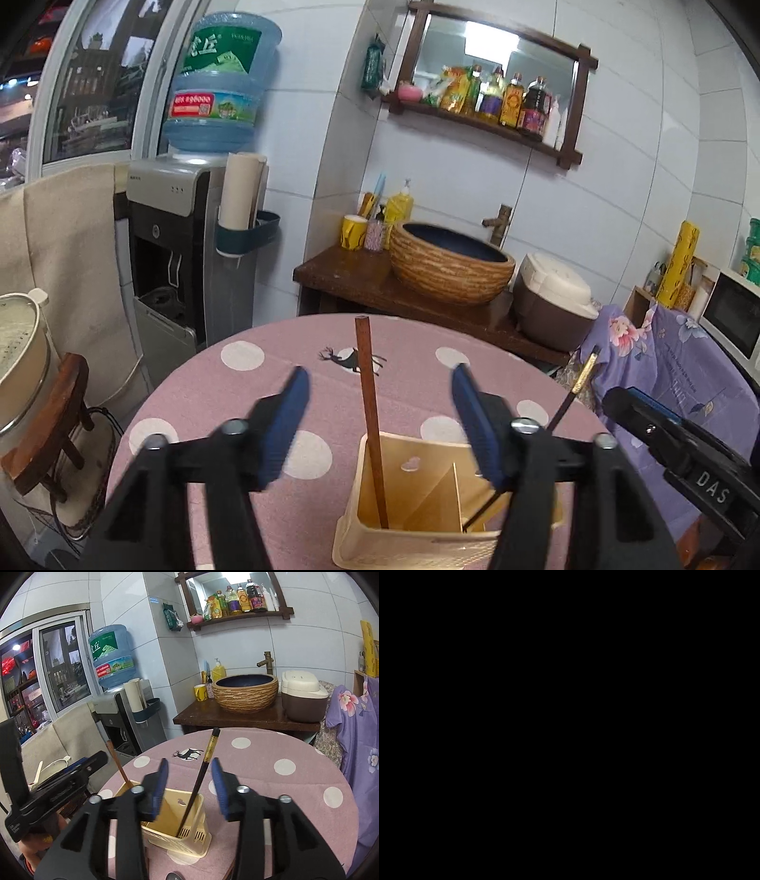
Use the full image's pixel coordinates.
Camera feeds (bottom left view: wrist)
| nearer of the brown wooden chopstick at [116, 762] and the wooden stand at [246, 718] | the brown wooden chopstick |
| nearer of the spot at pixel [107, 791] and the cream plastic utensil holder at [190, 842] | the cream plastic utensil holder at [190, 842] |
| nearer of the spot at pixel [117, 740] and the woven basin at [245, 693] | the woven basin at [245, 693] |
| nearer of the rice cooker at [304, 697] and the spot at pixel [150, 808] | the spot at pixel [150, 808] |
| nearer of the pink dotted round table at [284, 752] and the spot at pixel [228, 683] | the pink dotted round table at [284, 752] |
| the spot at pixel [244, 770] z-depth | 38.8 centimeters |
